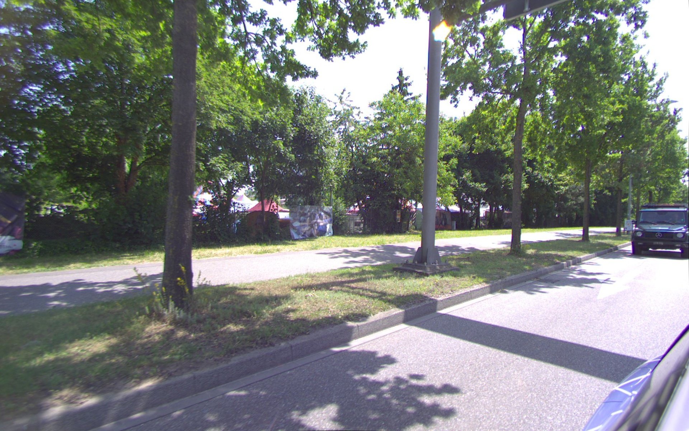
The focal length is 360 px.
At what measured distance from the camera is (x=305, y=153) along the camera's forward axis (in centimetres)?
1592

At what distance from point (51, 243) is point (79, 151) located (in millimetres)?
5147

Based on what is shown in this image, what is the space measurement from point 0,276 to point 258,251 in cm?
540

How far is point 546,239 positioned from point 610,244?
294 cm

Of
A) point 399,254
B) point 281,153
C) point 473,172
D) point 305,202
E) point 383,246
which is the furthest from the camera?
point 473,172

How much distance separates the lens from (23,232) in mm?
10207

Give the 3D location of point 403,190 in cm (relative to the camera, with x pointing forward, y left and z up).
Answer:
(2305, -413, 127)

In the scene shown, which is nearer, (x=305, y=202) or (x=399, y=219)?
(x=305, y=202)

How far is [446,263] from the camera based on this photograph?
8.66 metres

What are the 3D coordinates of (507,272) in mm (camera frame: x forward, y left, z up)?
(8296, -3905, -1360)

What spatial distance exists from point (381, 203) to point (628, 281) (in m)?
16.9

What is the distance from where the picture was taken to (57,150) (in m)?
11.6

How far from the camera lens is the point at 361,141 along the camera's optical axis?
89.4ft

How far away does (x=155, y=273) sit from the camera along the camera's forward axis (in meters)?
7.13

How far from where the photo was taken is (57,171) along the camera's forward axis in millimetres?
11627

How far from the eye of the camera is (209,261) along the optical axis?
8.60 m

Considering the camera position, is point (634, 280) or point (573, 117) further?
point (573, 117)

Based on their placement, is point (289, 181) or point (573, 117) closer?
point (573, 117)

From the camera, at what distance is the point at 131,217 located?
38.8 ft

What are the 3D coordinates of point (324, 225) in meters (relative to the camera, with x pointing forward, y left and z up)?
(20.08, 0.89, -0.78)

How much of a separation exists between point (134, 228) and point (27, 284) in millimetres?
6103

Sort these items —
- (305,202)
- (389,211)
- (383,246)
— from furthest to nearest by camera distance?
(389,211), (305,202), (383,246)

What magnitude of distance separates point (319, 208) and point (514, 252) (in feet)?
35.7
